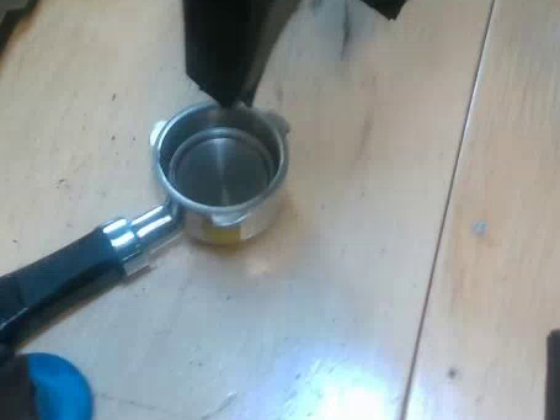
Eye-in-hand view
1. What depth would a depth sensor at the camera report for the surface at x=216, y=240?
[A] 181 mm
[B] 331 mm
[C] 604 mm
[B]
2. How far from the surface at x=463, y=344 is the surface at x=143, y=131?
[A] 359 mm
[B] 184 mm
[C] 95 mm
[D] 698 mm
[B]
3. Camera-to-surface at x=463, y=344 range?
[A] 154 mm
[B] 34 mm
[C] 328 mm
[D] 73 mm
[C]
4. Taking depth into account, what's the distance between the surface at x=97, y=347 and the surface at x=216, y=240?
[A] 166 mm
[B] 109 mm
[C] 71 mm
[C]
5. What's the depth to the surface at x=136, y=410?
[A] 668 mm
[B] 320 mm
[B]
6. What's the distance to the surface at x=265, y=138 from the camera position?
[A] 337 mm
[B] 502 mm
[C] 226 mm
[A]
